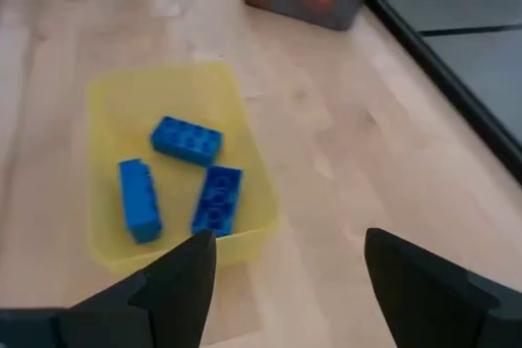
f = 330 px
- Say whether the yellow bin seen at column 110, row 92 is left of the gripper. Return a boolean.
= True
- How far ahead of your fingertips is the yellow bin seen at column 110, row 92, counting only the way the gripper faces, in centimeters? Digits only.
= 21.0
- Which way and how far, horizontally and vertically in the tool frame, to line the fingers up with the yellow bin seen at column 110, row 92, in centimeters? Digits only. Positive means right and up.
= -14.4, 3.1
